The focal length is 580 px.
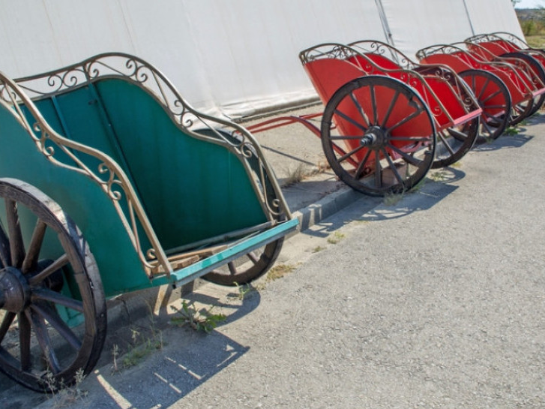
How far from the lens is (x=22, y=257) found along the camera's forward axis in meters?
2.91

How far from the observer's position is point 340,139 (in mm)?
6054

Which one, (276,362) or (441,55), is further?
(441,55)

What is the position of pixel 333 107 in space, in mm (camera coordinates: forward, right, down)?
(5777, 609, -968)

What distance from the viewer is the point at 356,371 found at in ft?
9.76

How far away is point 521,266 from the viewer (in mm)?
4119

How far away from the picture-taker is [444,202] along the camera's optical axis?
5610 millimetres

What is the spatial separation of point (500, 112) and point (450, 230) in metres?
3.92

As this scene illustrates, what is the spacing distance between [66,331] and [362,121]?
13.0 ft

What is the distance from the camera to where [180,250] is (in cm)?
368

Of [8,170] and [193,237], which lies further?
[193,237]

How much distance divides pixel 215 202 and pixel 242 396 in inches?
49.6

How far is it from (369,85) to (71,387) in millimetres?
3884

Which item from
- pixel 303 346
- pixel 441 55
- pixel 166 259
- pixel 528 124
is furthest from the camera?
pixel 528 124

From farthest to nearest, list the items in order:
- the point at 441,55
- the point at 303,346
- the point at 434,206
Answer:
the point at 441,55, the point at 434,206, the point at 303,346

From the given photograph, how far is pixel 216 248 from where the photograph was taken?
126 inches

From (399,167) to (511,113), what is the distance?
3.16m

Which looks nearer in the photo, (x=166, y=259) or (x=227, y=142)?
(x=166, y=259)

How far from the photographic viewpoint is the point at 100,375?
10.0ft

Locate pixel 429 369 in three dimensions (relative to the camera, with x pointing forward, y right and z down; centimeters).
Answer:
(295, 80, 84)

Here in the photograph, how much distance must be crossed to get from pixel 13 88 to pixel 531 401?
9.40 ft

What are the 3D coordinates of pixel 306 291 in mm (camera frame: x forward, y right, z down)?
(3886, 232, 578)

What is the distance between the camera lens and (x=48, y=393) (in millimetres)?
2883
